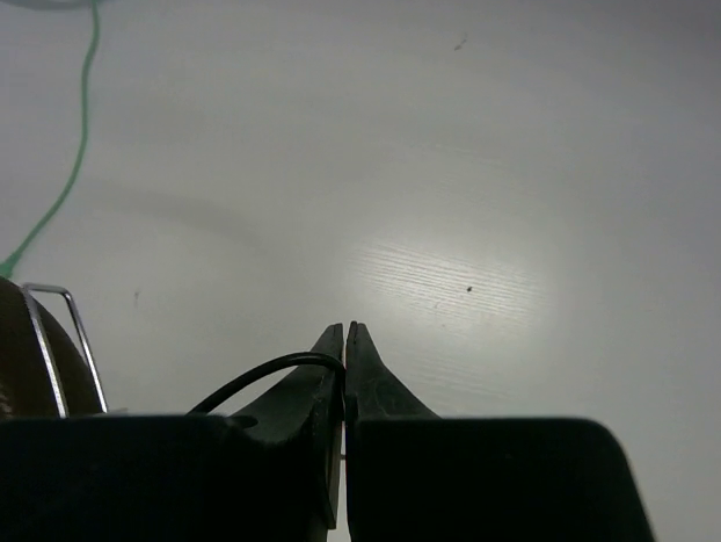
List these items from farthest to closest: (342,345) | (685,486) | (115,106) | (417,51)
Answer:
(417,51)
(115,106)
(685,486)
(342,345)

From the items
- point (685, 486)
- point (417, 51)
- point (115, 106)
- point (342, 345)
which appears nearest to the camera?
point (342, 345)

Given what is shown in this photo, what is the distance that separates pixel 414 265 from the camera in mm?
394

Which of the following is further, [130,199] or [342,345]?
[130,199]

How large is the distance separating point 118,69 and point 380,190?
27.5 cm

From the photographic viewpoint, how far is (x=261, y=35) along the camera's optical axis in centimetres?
44.9

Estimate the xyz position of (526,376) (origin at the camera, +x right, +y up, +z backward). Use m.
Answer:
(0.136, -0.086, -0.372)

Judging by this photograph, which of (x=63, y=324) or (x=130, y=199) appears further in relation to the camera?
(x=130, y=199)

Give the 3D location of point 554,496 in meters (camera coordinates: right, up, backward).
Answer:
(0.013, -0.015, -0.029)

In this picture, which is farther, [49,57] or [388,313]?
[49,57]

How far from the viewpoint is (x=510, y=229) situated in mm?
405

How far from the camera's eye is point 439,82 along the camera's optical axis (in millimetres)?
443

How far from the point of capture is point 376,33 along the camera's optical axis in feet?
1.495

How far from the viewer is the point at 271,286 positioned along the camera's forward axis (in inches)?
15.11

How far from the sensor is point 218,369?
1.194 ft

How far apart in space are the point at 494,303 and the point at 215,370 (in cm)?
23.6

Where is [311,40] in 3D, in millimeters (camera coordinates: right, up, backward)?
(-48, 227, -450)

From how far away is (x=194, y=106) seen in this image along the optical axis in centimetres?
42.6

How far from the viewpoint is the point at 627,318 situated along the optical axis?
38.7 cm

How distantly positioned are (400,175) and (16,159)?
0.341 metres

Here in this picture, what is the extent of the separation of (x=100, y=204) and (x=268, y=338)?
0.622 ft

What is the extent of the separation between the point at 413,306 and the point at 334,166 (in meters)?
0.145

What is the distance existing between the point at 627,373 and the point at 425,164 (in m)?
0.248
